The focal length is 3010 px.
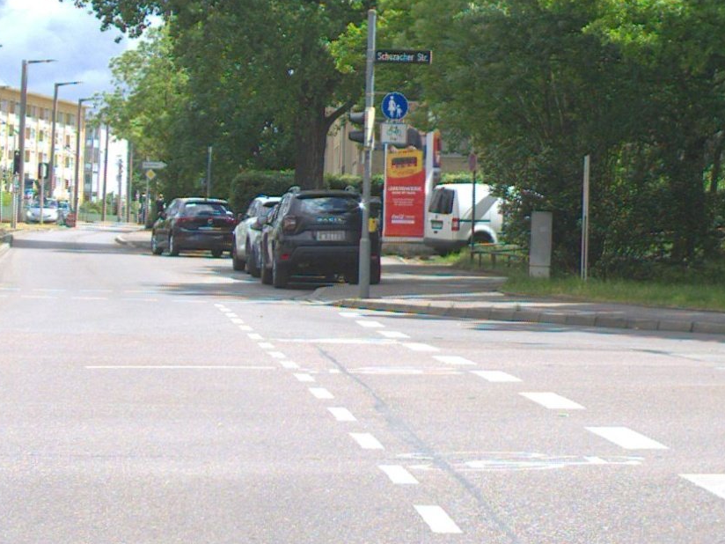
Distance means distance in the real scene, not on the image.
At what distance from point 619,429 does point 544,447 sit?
1.39 m

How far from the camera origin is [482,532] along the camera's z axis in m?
12.8

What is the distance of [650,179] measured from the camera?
4778 centimetres

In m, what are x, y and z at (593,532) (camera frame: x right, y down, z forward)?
(0.98, 1.10, 12.78)

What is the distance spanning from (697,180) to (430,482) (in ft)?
113

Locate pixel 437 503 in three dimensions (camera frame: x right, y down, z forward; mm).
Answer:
(342, 1050, 13790)

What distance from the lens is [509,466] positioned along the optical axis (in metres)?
15.8

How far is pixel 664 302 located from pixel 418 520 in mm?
27441

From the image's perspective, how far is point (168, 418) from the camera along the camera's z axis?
60.6 ft

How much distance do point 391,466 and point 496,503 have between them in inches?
74.3

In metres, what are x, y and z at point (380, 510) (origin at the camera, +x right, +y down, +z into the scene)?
(0.08, 1.06, 13.61)

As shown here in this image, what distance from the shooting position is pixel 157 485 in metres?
14.3

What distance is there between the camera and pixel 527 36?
44934 mm

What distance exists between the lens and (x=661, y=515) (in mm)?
13425

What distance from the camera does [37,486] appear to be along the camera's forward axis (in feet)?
46.9

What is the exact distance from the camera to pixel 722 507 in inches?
540
